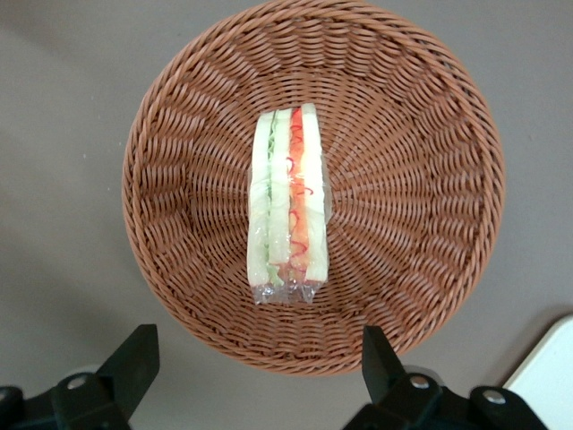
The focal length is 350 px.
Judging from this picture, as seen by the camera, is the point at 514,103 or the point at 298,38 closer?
the point at 298,38

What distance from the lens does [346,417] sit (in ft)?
1.184

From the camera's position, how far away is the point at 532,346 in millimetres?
340

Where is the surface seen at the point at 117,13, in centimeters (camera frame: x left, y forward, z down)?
(14.6, 29.4, -17.5)

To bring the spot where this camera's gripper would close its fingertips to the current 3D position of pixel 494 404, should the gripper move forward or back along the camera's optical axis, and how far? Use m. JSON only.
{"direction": "back", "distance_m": 0.072}

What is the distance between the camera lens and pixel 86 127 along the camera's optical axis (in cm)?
31.3

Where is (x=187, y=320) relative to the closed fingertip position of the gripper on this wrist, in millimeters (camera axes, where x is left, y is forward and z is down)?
(72, 123, 31)

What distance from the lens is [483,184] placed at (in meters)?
0.256

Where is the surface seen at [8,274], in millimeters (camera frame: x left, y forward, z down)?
(277, 341, 54)

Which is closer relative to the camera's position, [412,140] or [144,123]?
[144,123]

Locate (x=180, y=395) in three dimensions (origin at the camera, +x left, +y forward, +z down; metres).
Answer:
(0.114, 0.361, 0.184)

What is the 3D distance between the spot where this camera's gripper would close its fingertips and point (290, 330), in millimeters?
158

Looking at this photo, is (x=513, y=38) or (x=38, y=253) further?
(x=38, y=253)

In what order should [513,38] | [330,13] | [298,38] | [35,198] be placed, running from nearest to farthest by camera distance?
[330,13] → [298,38] → [513,38] → [35,198]

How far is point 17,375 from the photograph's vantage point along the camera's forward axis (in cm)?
36.2

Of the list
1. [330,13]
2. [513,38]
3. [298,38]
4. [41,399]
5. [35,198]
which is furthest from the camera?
[35,198]

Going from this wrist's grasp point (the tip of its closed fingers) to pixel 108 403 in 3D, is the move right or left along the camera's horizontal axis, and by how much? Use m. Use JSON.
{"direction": "left", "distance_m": 0.035}

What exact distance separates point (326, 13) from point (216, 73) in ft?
0.303

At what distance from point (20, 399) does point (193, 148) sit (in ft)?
0.761

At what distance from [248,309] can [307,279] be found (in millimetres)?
136

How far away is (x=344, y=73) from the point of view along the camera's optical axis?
28.9 centimetres

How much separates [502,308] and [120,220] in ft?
1.234

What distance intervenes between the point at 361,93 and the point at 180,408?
1.176 ft

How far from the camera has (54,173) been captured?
1.053ft

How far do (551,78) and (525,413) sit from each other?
311mm

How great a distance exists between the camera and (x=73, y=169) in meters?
0.320

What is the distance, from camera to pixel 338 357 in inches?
11.37
